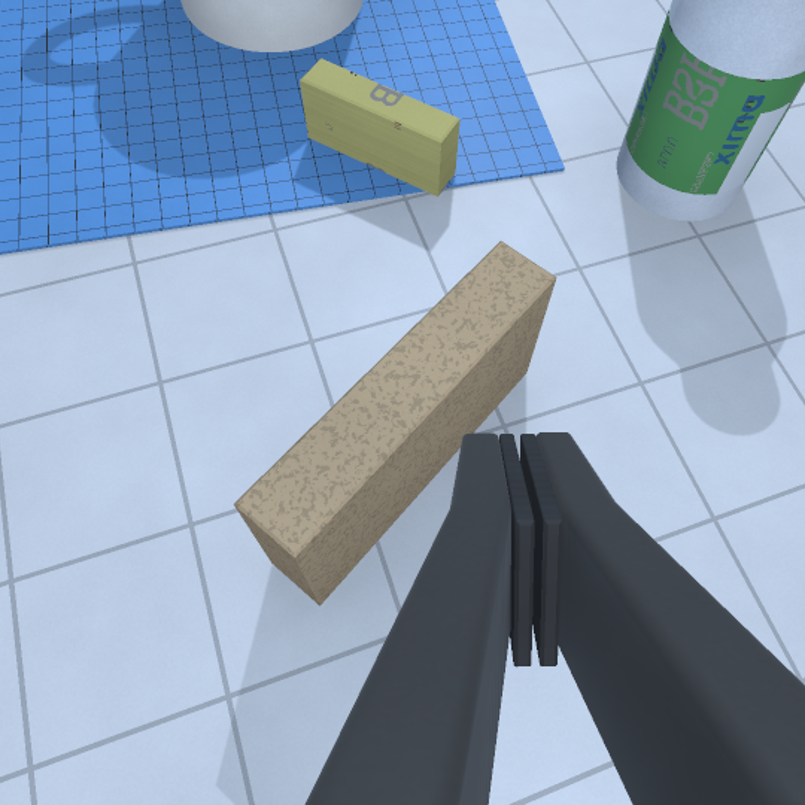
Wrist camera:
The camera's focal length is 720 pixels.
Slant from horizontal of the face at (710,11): 60 deg
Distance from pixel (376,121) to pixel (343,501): 160 millimeters
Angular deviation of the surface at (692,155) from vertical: 0 deg
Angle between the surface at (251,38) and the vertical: 2 deg
